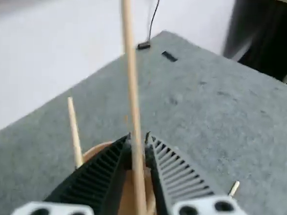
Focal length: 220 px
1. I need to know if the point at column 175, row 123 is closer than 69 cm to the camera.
Yep
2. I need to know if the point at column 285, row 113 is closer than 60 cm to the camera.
Yep
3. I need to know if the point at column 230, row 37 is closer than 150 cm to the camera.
Yep
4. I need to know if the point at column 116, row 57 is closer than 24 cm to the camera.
Nope
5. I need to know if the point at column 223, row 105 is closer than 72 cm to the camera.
Yep
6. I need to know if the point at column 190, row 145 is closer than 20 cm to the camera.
Nope
